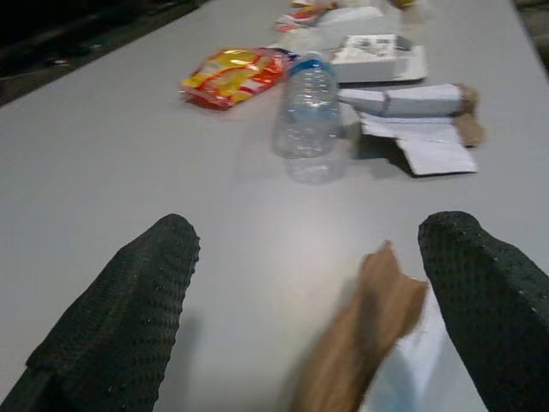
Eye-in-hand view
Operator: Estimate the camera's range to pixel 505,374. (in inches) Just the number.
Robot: 2.6
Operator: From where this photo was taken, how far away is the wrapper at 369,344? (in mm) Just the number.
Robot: 135
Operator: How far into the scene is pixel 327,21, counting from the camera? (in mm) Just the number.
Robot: 484
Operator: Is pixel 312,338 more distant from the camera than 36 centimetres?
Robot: No
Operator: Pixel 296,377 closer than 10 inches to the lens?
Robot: Yes
